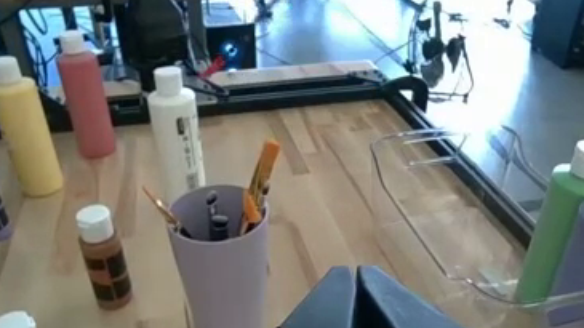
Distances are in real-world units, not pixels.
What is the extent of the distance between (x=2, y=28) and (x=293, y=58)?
6.121 ft

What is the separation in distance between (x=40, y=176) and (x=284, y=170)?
0.964 feet

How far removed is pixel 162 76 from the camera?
52.8 centimetres

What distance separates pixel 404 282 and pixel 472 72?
2.921m

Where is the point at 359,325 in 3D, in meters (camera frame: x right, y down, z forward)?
(0.012, 0.028, 0.088)

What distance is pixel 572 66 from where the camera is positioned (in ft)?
10.612

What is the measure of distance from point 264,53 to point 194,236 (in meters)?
3.036

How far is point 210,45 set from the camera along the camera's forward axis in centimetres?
239.1

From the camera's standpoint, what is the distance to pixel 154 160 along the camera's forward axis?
0.712m

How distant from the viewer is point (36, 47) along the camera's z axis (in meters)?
1.738

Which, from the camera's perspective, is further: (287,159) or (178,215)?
(287,159)

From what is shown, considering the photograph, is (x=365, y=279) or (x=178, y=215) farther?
(x=178, y=215)

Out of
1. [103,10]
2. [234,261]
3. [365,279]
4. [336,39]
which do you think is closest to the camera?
[365,279]

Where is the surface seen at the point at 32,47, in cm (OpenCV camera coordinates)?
(-84.5, -37.8, 175.8)

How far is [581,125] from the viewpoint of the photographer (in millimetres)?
2590

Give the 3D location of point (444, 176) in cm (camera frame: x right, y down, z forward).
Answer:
(20.0, 1.7, 67.4)

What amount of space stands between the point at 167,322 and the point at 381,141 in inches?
16.15

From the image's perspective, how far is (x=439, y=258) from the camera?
0.534 meters

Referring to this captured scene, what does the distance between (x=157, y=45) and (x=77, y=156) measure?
18.8cm

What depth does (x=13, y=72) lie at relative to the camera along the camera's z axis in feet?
1.912

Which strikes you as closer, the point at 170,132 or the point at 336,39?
the point at 170,132

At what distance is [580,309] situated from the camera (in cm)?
38.7

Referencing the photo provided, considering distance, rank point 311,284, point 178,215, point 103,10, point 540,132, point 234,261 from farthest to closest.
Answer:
point 540,132 → point 103,10 → point 311,284 → point 178,215 → point 234,261
